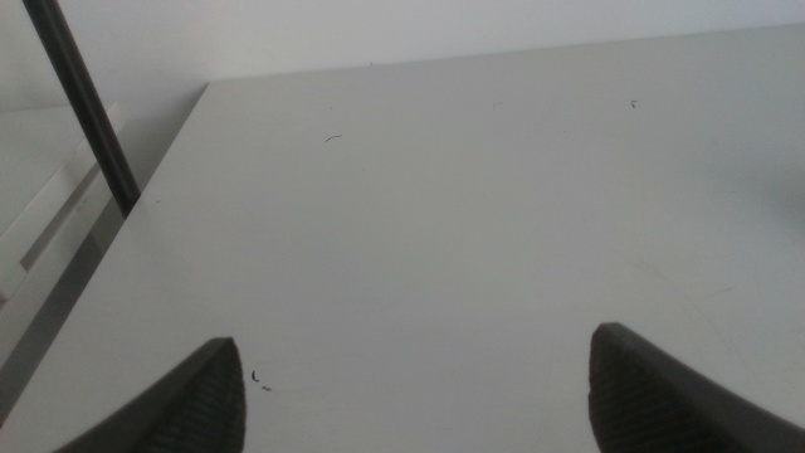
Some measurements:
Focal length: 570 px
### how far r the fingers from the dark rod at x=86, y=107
~385 mm

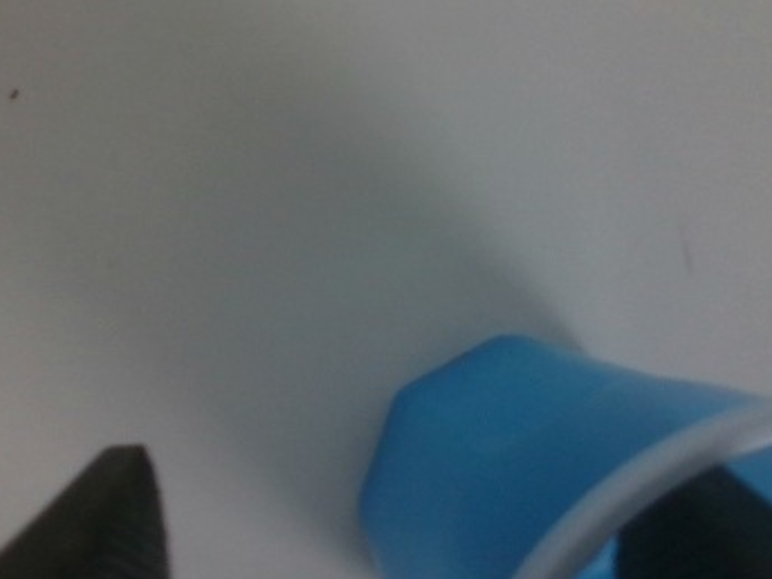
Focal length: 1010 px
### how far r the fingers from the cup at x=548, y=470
~22 mm

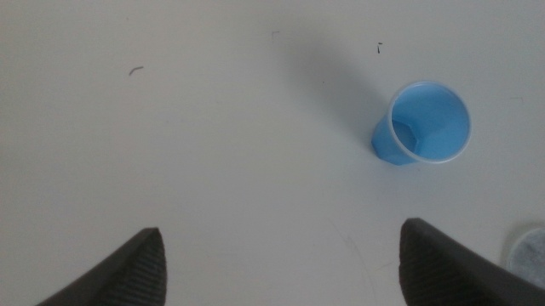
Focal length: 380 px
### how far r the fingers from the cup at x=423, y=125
~294 mm

